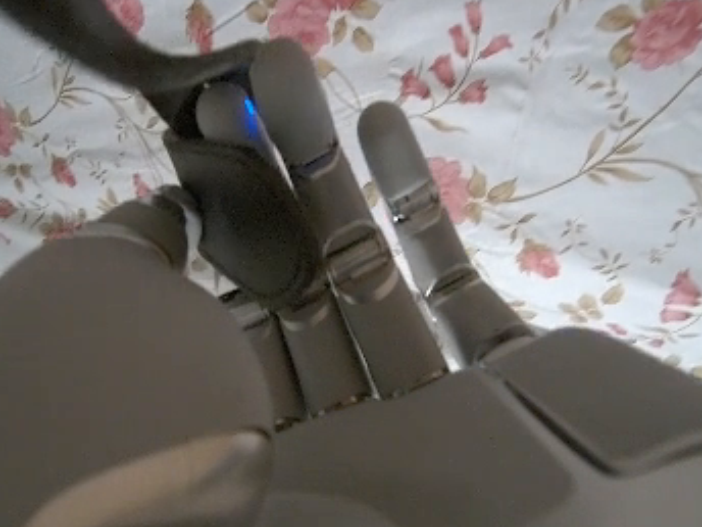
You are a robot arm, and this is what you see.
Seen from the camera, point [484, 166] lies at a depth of 46.4 centimetres.
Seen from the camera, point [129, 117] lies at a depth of 52.5 centimetres.
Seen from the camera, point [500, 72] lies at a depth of 43.0 centimetres.
